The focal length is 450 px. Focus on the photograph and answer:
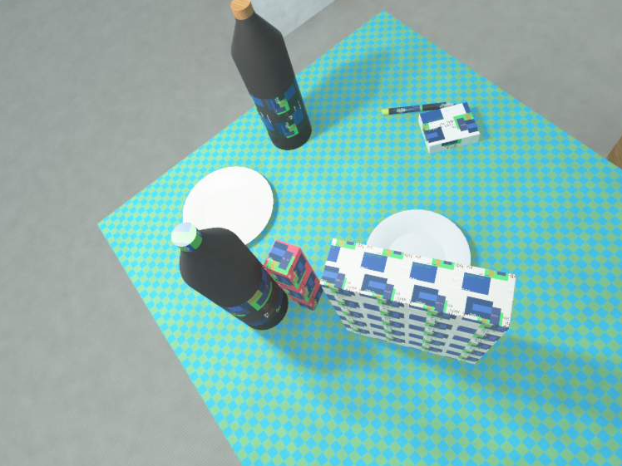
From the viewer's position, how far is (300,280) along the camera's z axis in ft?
2.105

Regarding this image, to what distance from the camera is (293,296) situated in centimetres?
70.9

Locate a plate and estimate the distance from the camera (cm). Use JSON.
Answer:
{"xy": [230, 202], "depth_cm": 87.5}

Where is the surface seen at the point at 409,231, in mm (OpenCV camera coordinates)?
(172, -3, 777)

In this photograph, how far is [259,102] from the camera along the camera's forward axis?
0.781 meters

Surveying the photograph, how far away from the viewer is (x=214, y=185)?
892 mm

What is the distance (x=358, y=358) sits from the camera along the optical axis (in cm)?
71.2

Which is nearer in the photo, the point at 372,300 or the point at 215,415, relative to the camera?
the point at 372,300

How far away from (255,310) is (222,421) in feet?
0.665

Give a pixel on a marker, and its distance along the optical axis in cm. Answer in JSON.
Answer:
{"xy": [416, 108], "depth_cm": 87.0}

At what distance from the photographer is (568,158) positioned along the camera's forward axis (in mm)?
779

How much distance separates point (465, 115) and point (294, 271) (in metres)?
0.463

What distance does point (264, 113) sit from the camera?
2.648 feet

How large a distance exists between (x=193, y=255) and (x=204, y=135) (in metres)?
1.790

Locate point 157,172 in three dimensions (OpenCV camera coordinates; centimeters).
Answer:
(-74.1, -29.3, 215.5)

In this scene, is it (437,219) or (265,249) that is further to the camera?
(265,249)

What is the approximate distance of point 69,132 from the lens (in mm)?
2383

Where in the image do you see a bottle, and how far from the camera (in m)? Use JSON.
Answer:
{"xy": [229, 275], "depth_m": 0.549}

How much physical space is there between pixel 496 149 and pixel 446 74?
20.4cm

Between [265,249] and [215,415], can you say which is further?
[265,249]

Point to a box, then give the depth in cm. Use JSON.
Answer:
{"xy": [418, 300], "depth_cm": 46.9}
